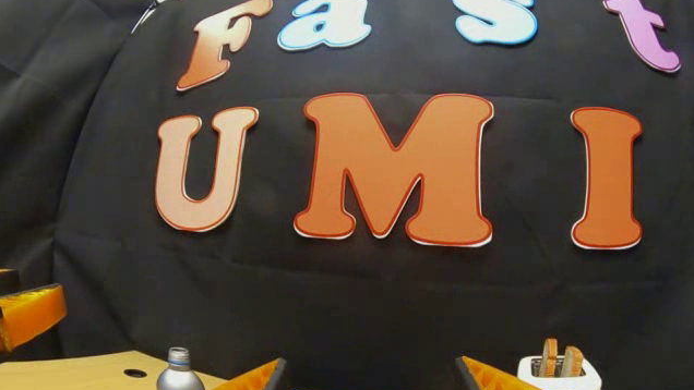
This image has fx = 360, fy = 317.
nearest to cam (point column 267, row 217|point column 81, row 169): point column 267, row 217
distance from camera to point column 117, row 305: 71.7 cm
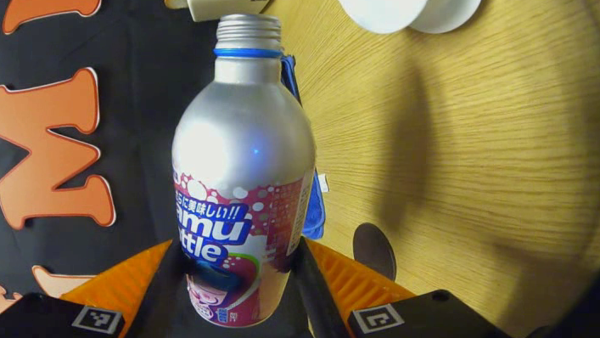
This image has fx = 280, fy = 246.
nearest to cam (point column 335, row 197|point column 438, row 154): point column 438, row 154
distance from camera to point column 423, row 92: 17.8 cm
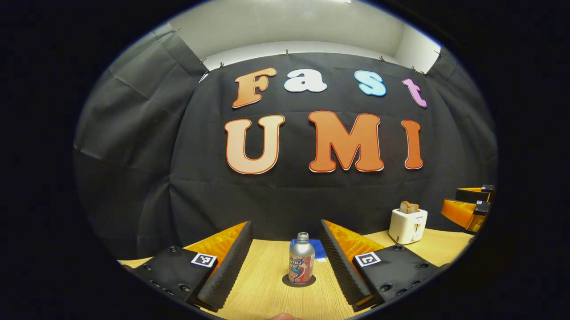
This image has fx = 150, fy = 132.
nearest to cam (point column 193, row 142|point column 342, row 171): point column 342, row 171
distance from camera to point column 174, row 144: 62.6 cm
